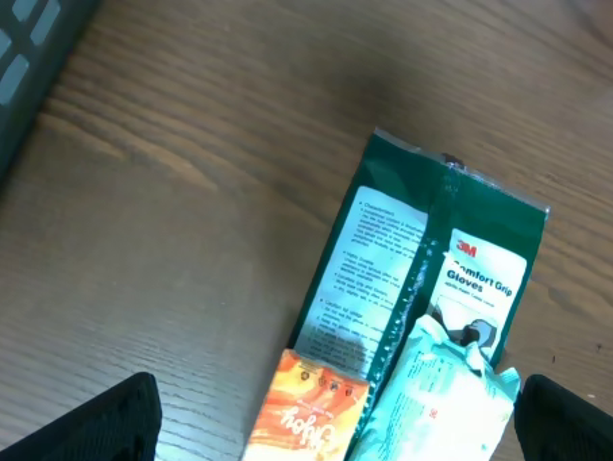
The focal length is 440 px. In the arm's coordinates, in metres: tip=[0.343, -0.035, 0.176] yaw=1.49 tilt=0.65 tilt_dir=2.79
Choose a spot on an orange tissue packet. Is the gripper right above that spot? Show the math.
Orange tissue packet: pixel (303, 431)
Going straight down, the gripper lands at: (275, 345)
Offset right in the image ≈ 0.012 m
Offset up in the image ≈ -0.042 m
Image right, in the arm's axes = (cos(yaw), sin(yaw)) = (cos(1.49), sin(1.49)) = (0.081, 0.997)
Image up, in the arm's axes = (-sin(yaw), cos(yaw)) = (-0.997, 0.081)
Move = offset right × image right + offset up × image up = 0.012 × (0.081, 0.997) + (-0.042) × (-0.997, 0.081) = (0.043, 0.009) m
Goal = tip + move = (0.343, -0.035) + (0.043, 0.009) = (0.386, -0.026) m
Distance to move = √(0.043² + 0.009²) = 0.044 m
Lined up (within 0.02 m)? 0.044 ≥ 0.02, so no
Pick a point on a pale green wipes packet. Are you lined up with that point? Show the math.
Pale green wipes packet: pixel (442, 414)
Going straight down, the gripper lands at: (275, 345)
Offset right in the image ≈ 0.092 m
Offset up in the image ≈ -0.036 m
Image right, in the arm's axes = (cos(yaw), sin(yaw)) = (cos(1.49), sin(1.49)) = (0.081, 0.997)
Image up, in the arm's axes = (-sin(yaw), cos(yaw)) = (-0.997, 0.081)
Move = offset right × image right + offset up × image up = 0.092 × (0.081, 0.997) + (-0.036) × (-0.997, 0.081) = (0.043, 0.089) m
Goal = tip + move = (0.343, -0.035) + (0.043, 0.089) = (0.386, 0.054) m
Distance to move = √(0.043² + 0.089²) = 0.099 m
Lined up (within 0.02 m)? 0.099 ≥ 0.02, so no
